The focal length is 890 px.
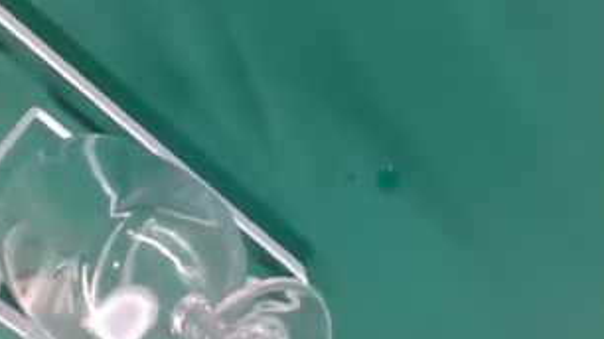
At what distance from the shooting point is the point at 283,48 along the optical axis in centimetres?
45.6

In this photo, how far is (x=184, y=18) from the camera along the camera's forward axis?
1.452ft

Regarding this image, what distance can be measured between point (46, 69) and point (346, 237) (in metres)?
0.19

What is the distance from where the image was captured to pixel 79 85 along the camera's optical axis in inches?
17.62

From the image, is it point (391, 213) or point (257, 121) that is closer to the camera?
point (257, 121)

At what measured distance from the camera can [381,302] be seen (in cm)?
52.8

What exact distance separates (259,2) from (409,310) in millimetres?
207

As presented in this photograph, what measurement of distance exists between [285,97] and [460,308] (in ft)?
0.57

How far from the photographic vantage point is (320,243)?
19.92 inches

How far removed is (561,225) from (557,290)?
4.4cm

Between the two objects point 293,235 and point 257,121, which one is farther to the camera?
point 293,235

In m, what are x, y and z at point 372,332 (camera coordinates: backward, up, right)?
(-0.535, -0.097, 0.041)

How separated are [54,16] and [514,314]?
1.039ft

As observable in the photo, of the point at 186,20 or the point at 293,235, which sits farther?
the point at 293,235

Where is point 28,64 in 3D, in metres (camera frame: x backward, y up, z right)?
(-0.440, 0.053, -0.137)

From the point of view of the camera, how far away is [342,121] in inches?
18.78

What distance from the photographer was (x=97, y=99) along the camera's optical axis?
451 mm

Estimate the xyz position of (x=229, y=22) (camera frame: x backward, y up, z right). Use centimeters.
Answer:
(-44.7, 7.4, -3.6)

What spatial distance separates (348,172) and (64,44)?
0.544ft

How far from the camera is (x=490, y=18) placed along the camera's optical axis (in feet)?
1.52

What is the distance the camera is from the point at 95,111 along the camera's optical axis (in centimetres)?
45.4
